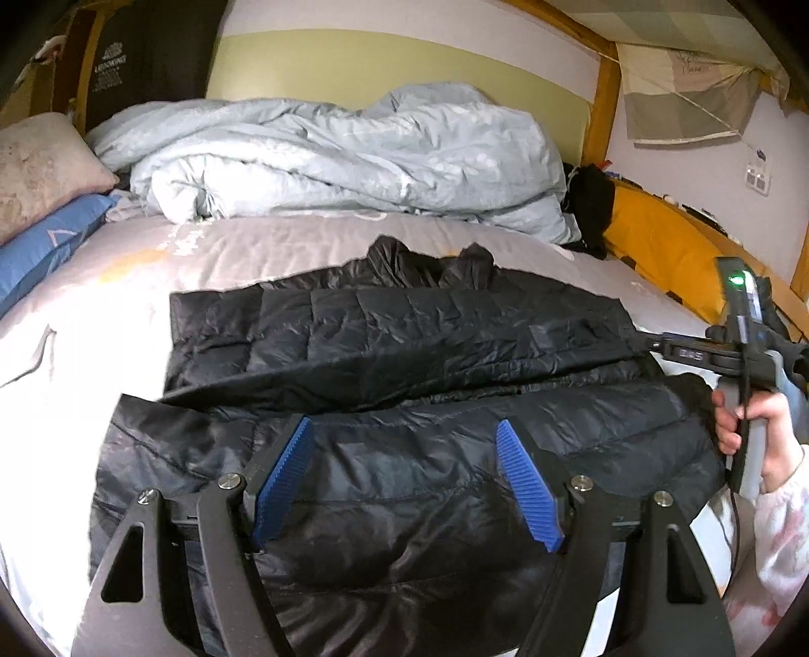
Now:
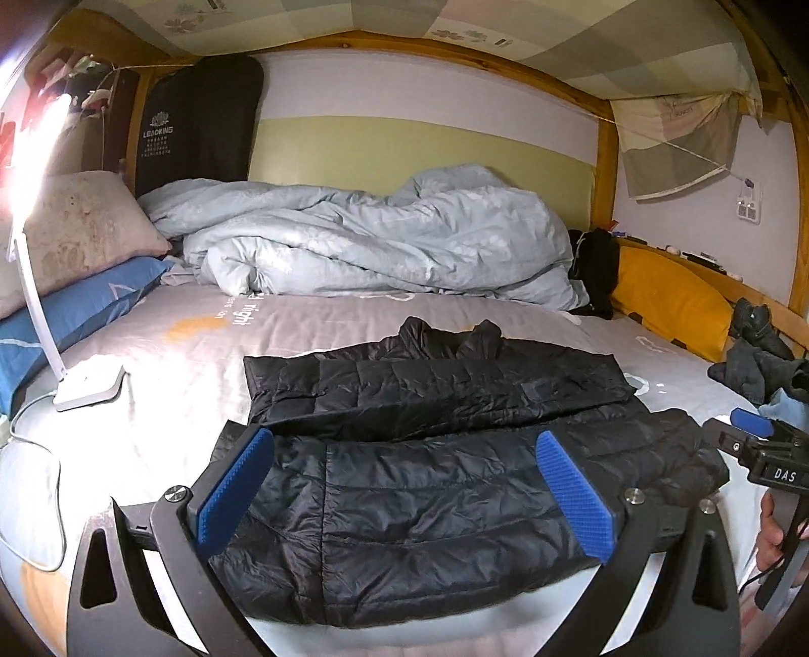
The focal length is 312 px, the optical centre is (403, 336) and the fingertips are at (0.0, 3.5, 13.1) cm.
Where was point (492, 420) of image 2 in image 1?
[495, 375]
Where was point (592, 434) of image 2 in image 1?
[625, 404]
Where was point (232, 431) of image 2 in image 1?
[127, 411]
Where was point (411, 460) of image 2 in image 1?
[385, 450]
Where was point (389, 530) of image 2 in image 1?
[356, 569]
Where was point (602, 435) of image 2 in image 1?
[636, 405]
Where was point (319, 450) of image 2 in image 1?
[244, 437]
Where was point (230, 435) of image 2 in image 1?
[122, 418]
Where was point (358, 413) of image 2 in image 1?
[305, 371]
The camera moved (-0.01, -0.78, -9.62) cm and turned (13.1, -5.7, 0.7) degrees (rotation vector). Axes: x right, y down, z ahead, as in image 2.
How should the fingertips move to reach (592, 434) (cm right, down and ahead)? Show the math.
Match in image 1: (625, 404)
Lens distortion: too large to triangulate
Depth by eye ≈ 24.6 cm
Right of the camera ≈ 17.9 cm
Down from the camera ≈ 9.4 cm
Offset = (right, down, depth) - fingertips = (17.9, 9.4, 24.6) - (0.0, 3.5, 13.1) = (17.9, 5.9, 11.5) cm
Would closing now pinch that exact spot? no
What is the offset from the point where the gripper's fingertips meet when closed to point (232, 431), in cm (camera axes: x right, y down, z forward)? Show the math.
Match in image 1: (127, 411)
Lens distortion: too large to triangulate
Depth by eye ≈ 21.3 cm
Right of the camera ≈ -13.6 cm
Down from the camera ≈ 7.6 cm
Offset = (right, down, depth) - fingertips = (-13.6, 7.6, 21.3) - (0.0, 3.5, 13.1) = (-13.6, 4.1, 8.2) cm
Would closing now pinch that exact spot? no
